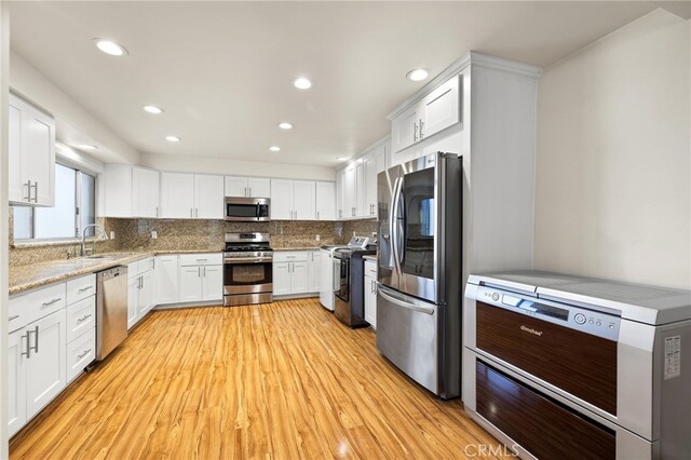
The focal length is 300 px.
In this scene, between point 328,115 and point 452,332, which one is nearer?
point 452,332

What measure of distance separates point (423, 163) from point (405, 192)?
12.1 inches

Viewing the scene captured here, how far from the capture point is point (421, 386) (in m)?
2.31

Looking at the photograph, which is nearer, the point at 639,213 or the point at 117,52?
the point at 639,213

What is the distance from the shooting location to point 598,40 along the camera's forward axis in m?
1.85

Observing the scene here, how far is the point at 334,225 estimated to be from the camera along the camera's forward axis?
6039mm

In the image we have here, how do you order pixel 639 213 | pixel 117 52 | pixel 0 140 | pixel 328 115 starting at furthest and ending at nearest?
pixel 328 115
pixel 117 52
pixel 639 213
pixel 0 140

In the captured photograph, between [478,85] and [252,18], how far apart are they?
1529 millimetres

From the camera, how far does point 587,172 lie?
75.3 inches

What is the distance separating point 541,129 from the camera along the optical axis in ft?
7.24

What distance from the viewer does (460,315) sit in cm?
214

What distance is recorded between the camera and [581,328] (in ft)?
4.25

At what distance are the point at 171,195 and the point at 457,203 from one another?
447cm

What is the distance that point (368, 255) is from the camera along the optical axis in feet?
12.2

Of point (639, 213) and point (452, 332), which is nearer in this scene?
point (639, 213)

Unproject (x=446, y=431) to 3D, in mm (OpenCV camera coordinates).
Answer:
(620, 1237, 1812)

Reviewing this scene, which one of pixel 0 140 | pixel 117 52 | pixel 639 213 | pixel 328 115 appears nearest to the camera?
pixel 0 140

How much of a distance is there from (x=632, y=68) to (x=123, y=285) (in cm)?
449

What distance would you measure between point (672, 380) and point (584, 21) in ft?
6.10

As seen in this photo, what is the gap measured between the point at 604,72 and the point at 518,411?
2.08m

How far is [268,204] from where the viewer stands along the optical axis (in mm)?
5262

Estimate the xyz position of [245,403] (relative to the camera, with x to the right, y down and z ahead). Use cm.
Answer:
(-71, 124, 211)

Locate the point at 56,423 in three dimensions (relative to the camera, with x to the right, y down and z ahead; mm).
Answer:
(-1828, 1227, 1867)
